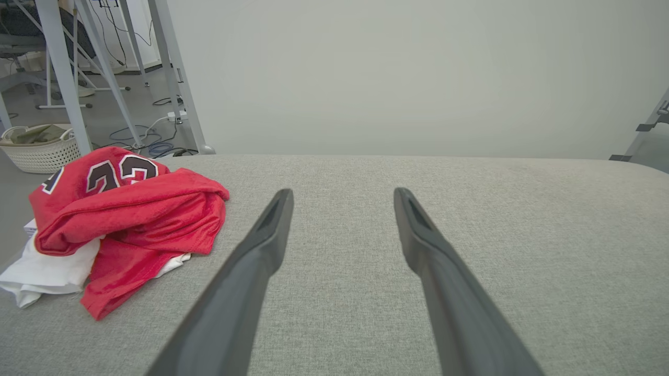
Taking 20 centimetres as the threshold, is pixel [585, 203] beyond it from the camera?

Yes

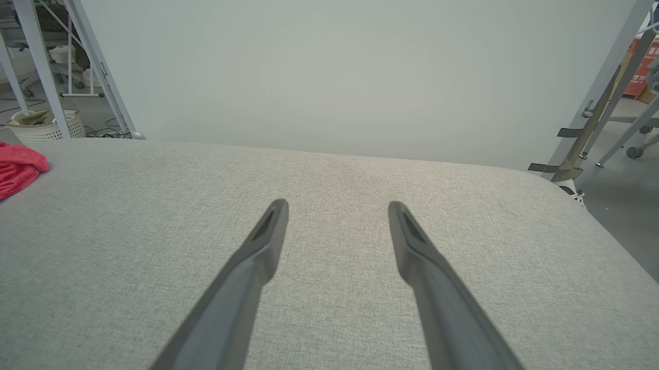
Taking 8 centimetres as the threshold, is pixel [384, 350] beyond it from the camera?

Yes

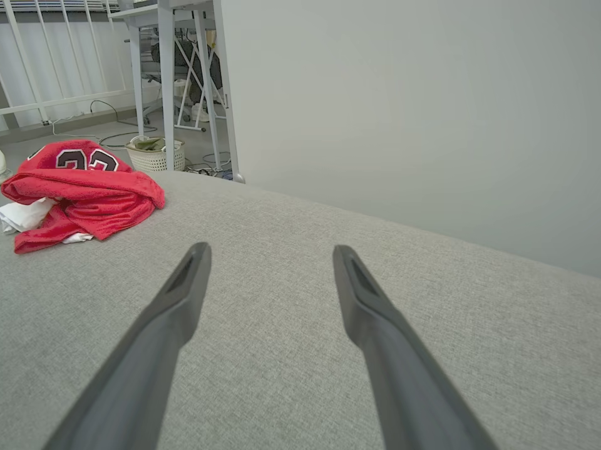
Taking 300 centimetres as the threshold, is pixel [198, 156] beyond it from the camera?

No

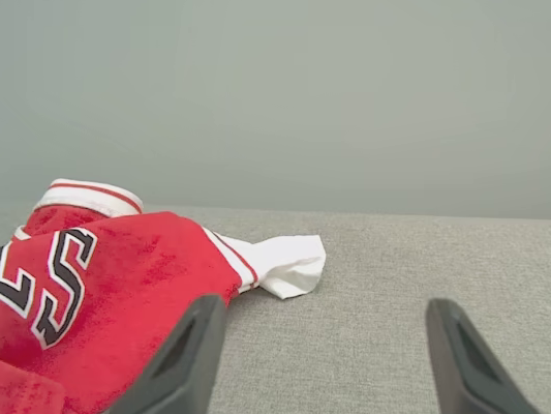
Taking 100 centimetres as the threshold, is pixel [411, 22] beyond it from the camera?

No

